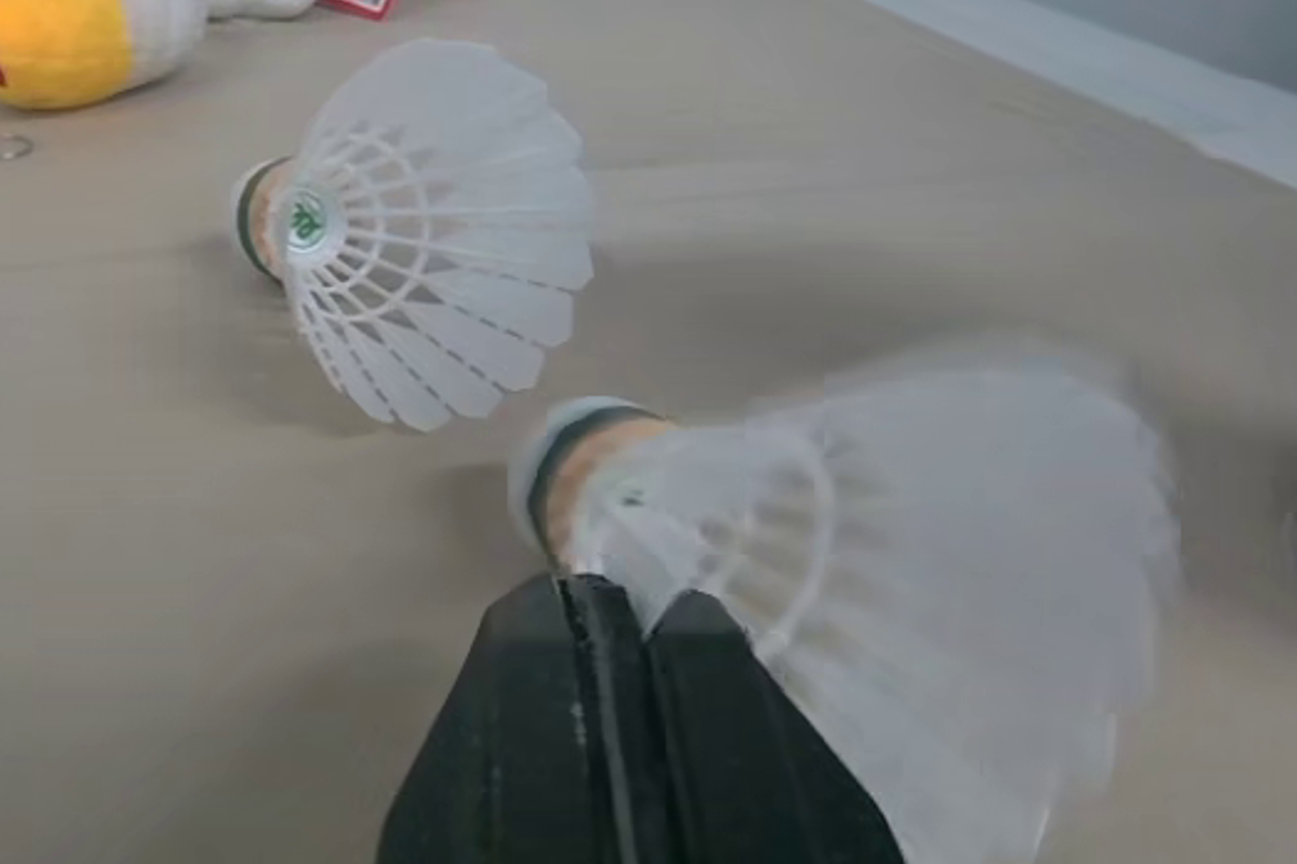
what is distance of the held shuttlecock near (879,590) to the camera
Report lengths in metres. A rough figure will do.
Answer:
It's roughly 0.12 metres from the lens.
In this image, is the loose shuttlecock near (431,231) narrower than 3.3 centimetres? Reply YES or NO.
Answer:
NO
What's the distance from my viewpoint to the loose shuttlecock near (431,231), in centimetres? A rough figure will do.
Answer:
Looks like 18 centimetres.
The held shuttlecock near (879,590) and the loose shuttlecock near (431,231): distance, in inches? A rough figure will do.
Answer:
~4 inches
